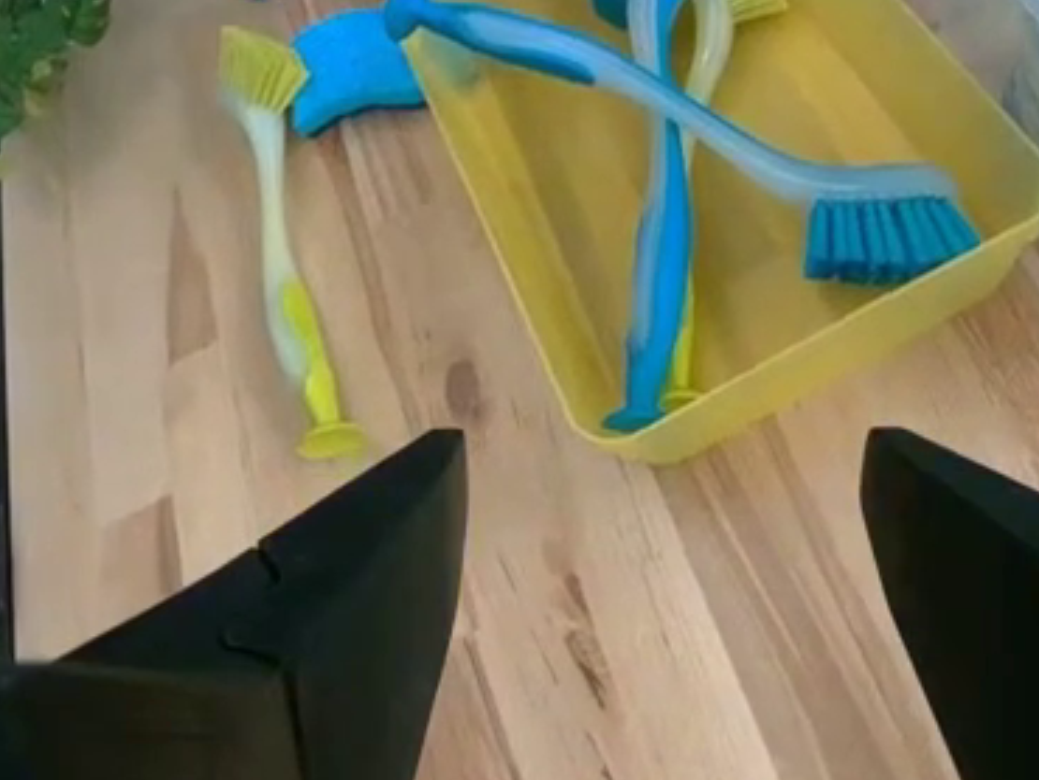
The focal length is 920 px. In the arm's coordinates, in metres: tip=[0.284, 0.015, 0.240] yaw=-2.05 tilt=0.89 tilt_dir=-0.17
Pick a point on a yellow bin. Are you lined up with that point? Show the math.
Yellow bin: at (958, 273)
Going straight down, the gripper lands at: (872, 659)
Error right in the picture ≈ 0.049 m
Error up in the picture ≈ 0.117 m
Picture right, in the arm's axes = (cos(yaw), sin(yaw)) = (cos(-2.05), sin(-2.05)) = (-0.461, -0.887)
Picture up, in the arm's axes = (-sin(yaw), cos(yaw)) = (0.887, -0.461)
Move = error right × picture right + error up × picture up = 0.049 × (-0.461, -0.887) + 0.117 × (0.887, -0.461) = (0.081, -0.097) m
Goal = tip + move = (0.284, 0.015) + (0.081, -0.097) = (0.365, -0.082) m
Length of the move = √(0.081² + (-0.097)²) = 0.126 m
Lined up (within 0.02 m)? 0.126 ≥ 0.02, so no
